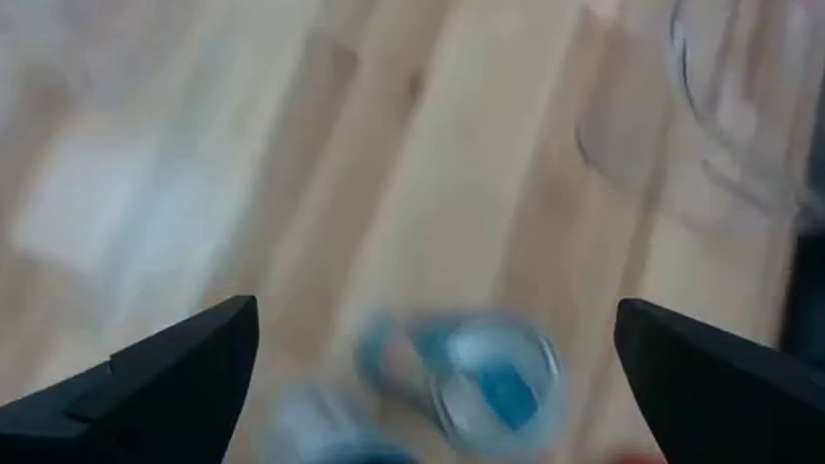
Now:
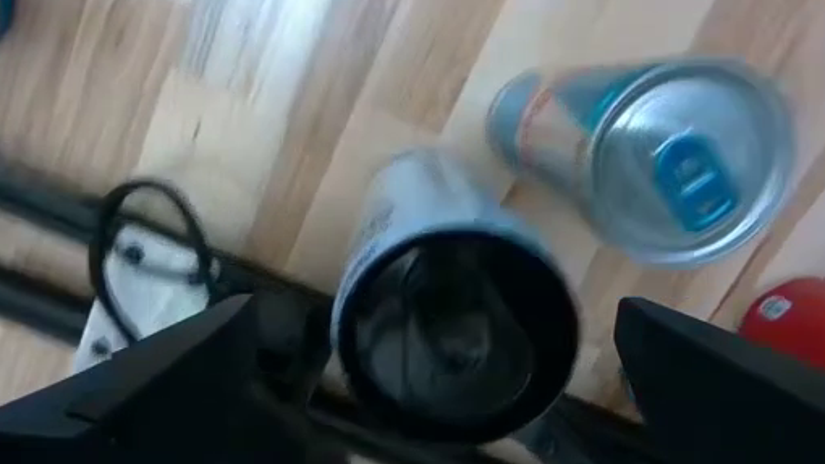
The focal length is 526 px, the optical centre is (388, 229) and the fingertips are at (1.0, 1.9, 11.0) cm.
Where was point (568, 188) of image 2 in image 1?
[426, 410]
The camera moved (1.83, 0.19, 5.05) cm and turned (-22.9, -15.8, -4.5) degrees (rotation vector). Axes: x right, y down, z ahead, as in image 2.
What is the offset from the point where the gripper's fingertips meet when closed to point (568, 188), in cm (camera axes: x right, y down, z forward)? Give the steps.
In image 1: (426, 410)
Lens distortion: small, but there's too little parallax to triangulate reliably
Depth: about 14.3 cm
Right of the camera = (x - centre x) * depth / focal length = (568 - 388) * 14.3 / 526 = 4.9 cm
Down from the camera = (y - centre y) * depth / focal length = (188 - 229) * 14.3 / 526 = -1.1 cm
From the fingertips = (right, down, depth) - fingertips = (4.9, -1.1, 14.3) - (1.0, 1.9, 11.0) = (3.9, -3.0, 3.3) cm
Would closing now pinch that exact spot? no
